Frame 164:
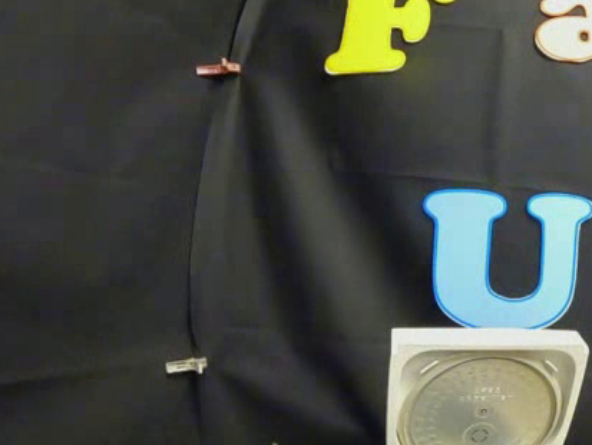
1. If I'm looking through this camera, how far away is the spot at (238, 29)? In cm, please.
Maybe 116.6 cm.
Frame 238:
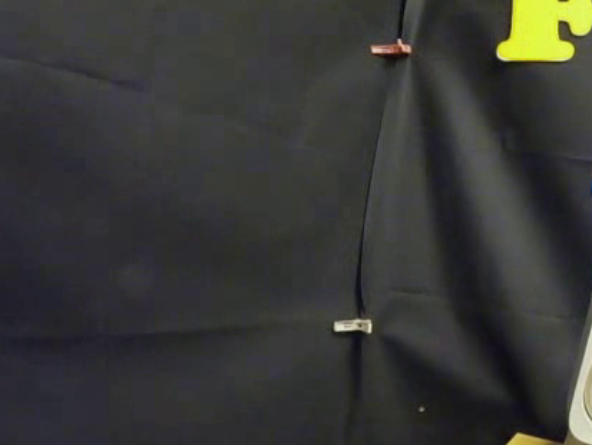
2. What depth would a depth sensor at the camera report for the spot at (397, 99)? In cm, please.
It's about 112.3 cm away.
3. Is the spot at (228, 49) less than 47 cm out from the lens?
no
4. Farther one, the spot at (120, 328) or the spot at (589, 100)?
Farther: the spot at (589, 100)
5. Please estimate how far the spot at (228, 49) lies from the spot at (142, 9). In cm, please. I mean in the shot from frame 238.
Straight line: 19.9 cm.
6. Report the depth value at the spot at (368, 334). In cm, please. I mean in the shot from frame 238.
Depth: 108.3 cm.
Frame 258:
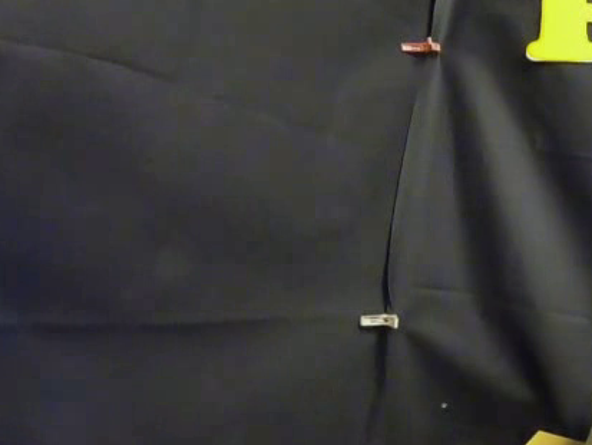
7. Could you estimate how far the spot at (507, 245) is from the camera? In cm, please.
Maybe 96.3 cm.
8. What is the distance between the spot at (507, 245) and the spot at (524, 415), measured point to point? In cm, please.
Estimated: 47.7 cm.
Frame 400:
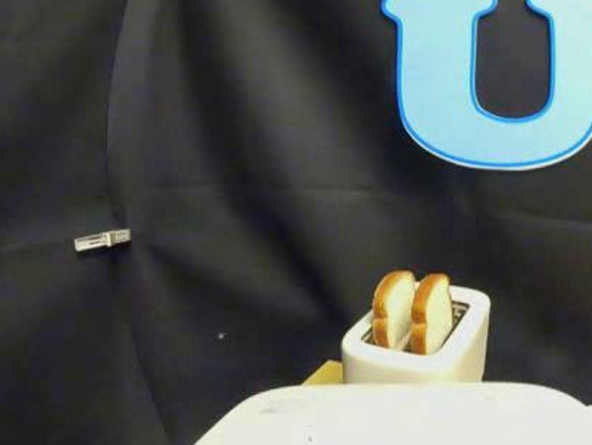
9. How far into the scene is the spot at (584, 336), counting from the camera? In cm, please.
The depth is 54.6 cm.
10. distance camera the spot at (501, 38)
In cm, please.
Close to 54.6 cm.
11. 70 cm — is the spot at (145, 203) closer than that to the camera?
no
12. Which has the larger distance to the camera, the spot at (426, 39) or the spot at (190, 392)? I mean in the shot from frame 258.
The spot at (426, 39) is the farther one.
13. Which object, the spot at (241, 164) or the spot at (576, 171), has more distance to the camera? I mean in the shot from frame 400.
The spot at (241, 164), I'd say.
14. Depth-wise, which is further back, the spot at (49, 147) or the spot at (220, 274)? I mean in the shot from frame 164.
I think the spot at (220, 274).
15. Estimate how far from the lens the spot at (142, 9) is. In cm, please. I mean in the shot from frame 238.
About 64.7 cm.
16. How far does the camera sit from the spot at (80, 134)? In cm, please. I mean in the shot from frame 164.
That's 80.2 cm.
